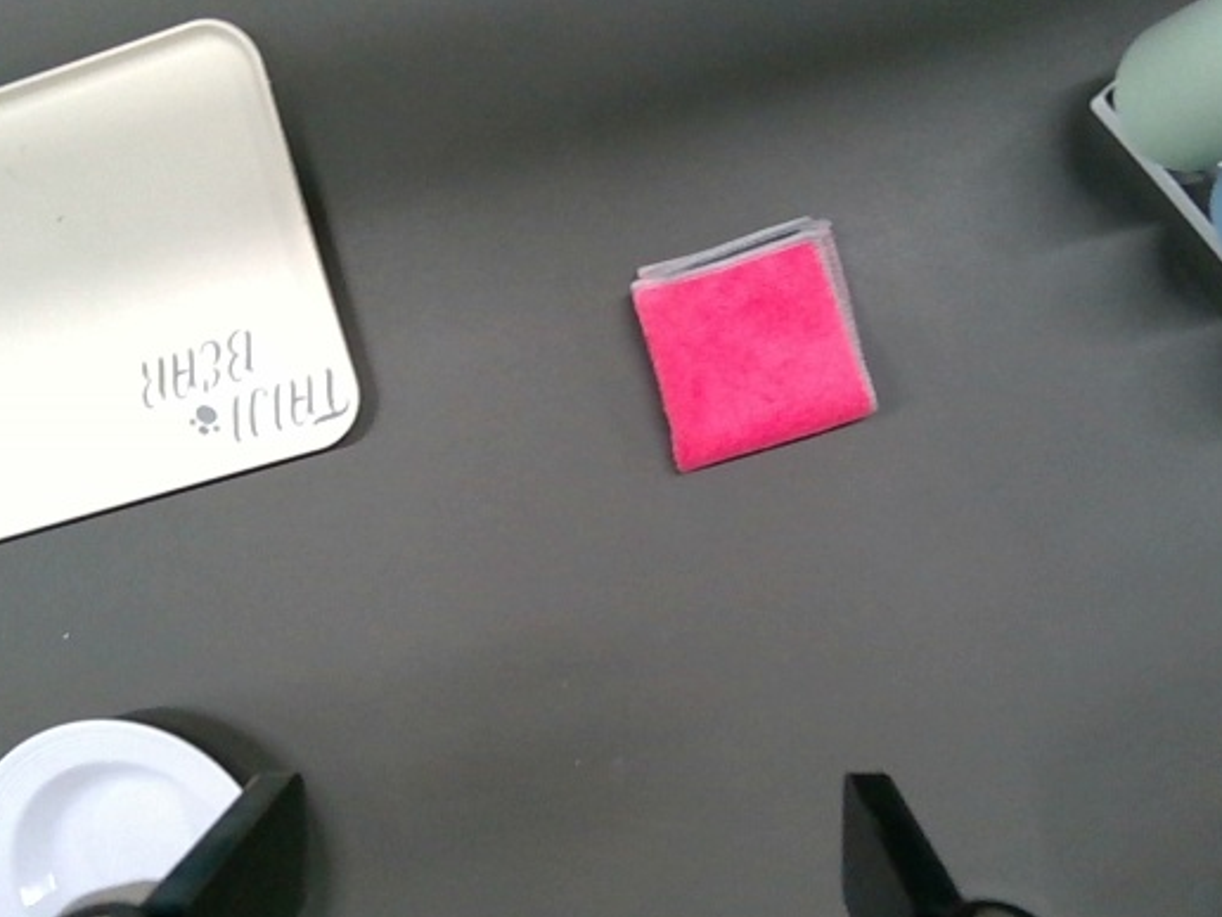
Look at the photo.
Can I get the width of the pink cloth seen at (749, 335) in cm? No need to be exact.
12 cm

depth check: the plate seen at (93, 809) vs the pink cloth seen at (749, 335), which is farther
the plate

